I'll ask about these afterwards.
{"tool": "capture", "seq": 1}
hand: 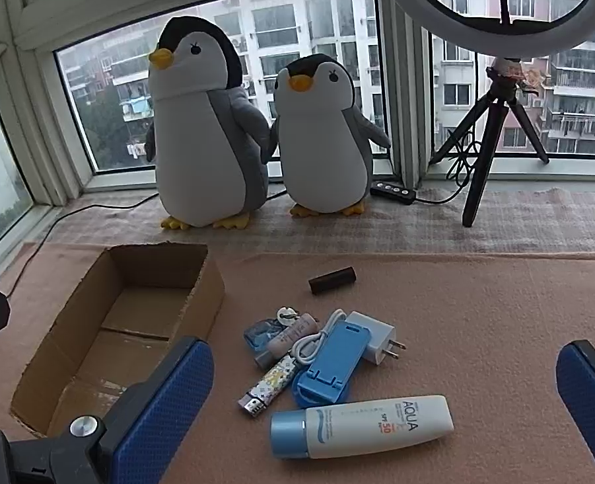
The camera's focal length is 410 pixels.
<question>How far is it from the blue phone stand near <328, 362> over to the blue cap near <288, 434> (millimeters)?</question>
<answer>79 mm</answer>
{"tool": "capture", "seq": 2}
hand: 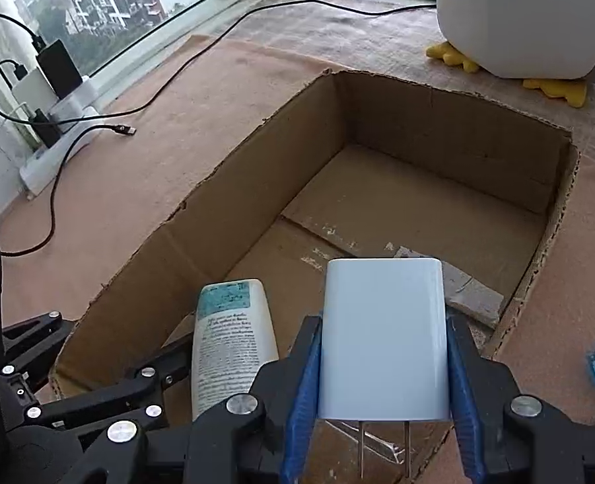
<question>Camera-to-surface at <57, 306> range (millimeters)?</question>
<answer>301 mm</answer>
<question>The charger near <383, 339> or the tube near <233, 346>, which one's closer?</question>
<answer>the charger</answer>
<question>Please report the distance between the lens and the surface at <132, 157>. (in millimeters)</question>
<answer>383 mm</answer>
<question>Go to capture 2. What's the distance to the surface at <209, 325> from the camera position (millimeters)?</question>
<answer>203 mm</answer>
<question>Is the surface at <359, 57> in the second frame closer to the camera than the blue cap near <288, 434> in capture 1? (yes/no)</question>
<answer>no</answer>
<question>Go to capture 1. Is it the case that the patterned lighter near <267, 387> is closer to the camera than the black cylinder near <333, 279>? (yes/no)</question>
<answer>yes</answer>
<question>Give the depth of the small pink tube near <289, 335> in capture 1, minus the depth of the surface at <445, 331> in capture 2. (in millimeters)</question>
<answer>288 mm</answer>
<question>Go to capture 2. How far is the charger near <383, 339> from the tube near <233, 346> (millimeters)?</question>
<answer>108 mm</answer>
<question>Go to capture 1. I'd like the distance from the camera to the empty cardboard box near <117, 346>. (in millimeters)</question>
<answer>440 mm</answer>
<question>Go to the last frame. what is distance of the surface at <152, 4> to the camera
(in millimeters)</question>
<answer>506 mm</answer>
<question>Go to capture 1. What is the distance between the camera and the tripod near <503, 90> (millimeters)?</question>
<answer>418 mm</answer>
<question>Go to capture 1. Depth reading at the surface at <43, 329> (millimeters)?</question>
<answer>494 mm</answer>
